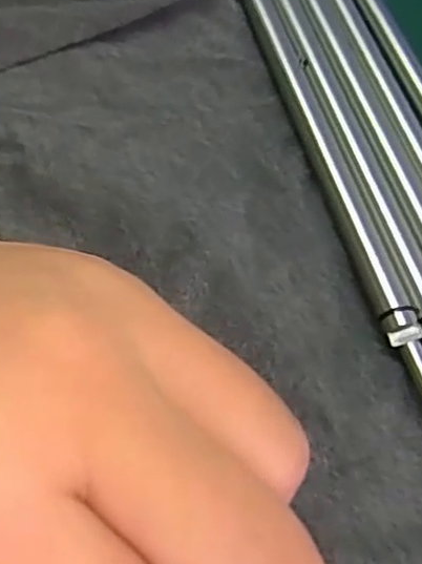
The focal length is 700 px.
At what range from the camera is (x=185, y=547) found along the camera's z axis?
9.0cm

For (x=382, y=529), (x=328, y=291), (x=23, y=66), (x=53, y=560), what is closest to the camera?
(x=53, y=560)

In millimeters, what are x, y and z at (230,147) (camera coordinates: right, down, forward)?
(5, -36, 184)

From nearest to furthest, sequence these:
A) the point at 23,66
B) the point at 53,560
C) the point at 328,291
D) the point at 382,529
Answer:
the point at 53,560, the point at 382,529, the point at 328,291, the point at 23,66

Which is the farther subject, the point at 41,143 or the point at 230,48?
the point at 230,48

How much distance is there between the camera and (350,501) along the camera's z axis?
0.142m

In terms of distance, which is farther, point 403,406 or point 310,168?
point 310,168

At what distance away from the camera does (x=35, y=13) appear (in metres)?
0.194

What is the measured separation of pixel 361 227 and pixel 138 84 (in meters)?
0.075

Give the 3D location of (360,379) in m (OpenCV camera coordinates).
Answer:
(0.032, 0.021, 0.154)

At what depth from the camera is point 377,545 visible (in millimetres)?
138

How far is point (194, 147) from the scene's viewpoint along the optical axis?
18.4 cm

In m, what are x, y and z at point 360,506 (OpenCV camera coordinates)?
(0.029, 0.044, 0.141)

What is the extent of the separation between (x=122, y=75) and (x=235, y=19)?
0.038m

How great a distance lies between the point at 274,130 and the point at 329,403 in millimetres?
79

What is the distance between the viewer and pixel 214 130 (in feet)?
0.615

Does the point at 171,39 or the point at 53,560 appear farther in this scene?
the point at 171,39

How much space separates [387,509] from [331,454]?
0.59 inches

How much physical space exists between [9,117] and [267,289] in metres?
0.081

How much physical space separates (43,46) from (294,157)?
0.078 m

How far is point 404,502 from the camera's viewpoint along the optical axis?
143 millimetres

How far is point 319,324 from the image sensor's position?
6.31 inches

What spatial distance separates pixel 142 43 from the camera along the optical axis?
198 mm
